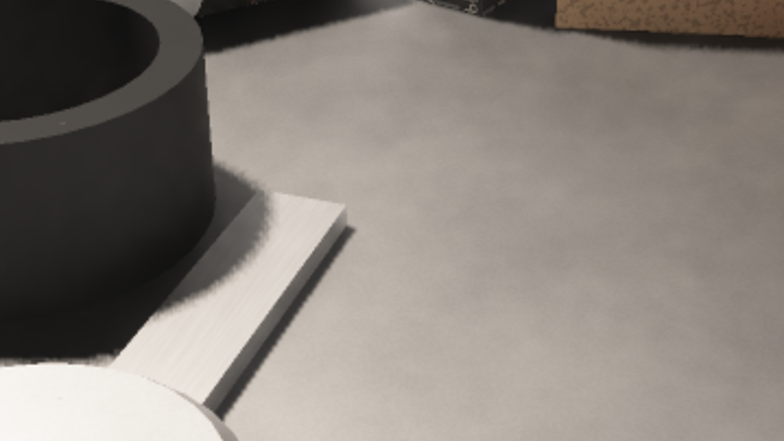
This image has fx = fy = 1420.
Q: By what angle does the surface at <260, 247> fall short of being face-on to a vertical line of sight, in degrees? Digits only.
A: 0
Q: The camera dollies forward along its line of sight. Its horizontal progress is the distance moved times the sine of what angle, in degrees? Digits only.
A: 58
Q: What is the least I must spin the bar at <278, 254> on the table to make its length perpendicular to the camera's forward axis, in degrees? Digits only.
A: 70
